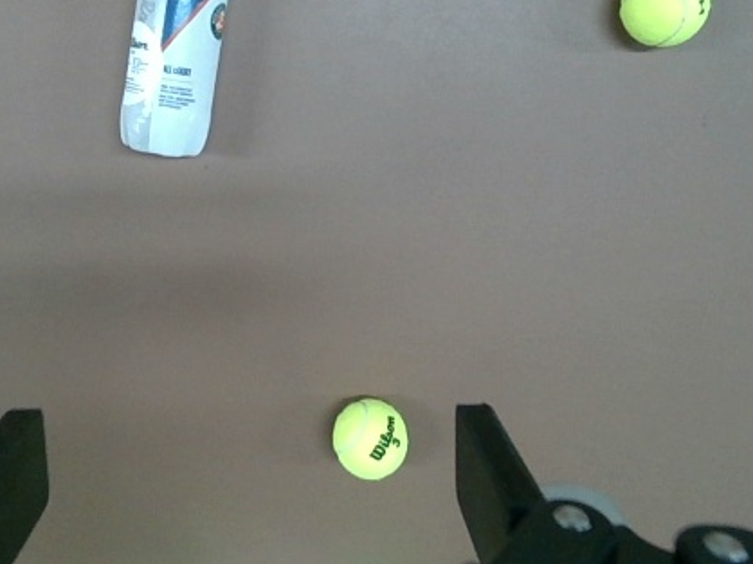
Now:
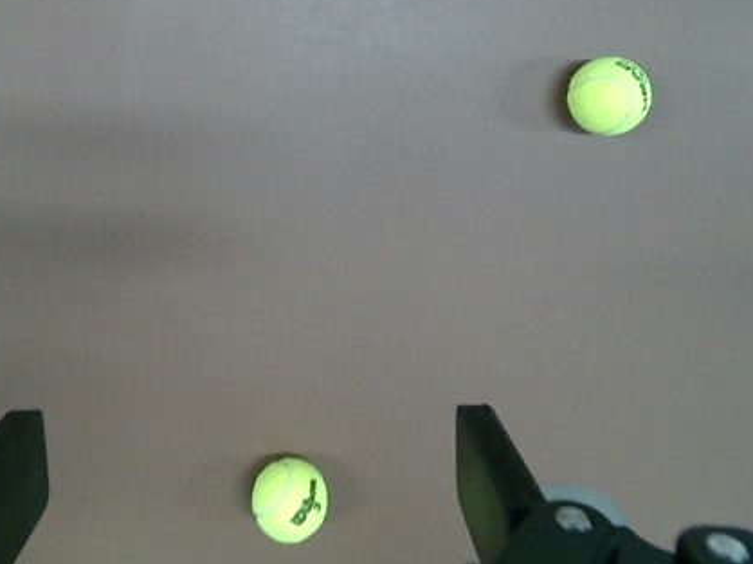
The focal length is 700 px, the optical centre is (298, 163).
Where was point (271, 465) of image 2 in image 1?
[349, 406]
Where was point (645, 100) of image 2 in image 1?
[702, 2]
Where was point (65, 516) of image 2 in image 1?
[160, 460]
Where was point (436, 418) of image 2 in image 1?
[515, 356]
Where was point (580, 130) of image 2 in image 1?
[638, 45]
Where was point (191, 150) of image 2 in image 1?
[248, 100]
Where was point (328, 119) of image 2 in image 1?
[377, 59]
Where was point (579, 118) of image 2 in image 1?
[633, 31]
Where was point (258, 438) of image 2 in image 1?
[336, 384]
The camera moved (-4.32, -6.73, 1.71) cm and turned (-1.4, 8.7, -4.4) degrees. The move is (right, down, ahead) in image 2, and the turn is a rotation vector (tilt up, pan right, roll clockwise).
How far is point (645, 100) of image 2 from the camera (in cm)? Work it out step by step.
In image 1: (702, 2)
Lens distortion: small
Corrected for the turn = (702, 2) rotated by (1.4, -8.7, 4.4) degrees = (583, 22)
Parallax in y = 22 − 100 = -78 px
Pixels from centre = 22 − 163 = -141 px
Depth = (focal length × move down − pixels from centre × move ahead) / parallax = (700 × (-6.73) − (-141) × 1.71) / (-78) = (-4711 − (-241.11)) / (-78) = -4469.89 / (-78) = 57.3 cm
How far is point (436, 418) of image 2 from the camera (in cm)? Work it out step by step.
In image 1: (515, 356)
Lens distortion: small
Corrected for the turn = (515, 356) rotated by (1.4, -8.7, 4.4) degrees = (388, 343)
Parallax in y = 343 − 418 = -75 px
Pixels from centre = 343 − 163 = 180 px
Depth = (focal length × move down − pixels from centre × move ahead) / parallax = (700 × (-6.73) − 180 × 1.71) / (-75) = (-4711 − 307.8) / (-75) = -5018.8 / (-75) = 66.9 cm
